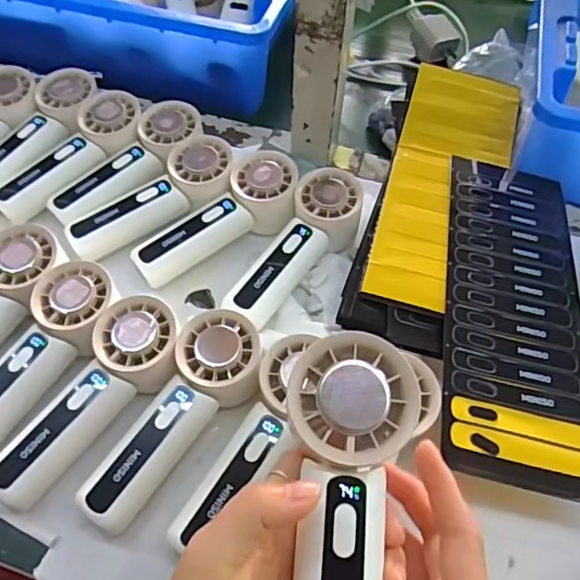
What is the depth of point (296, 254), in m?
0.43
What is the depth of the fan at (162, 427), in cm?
37.2
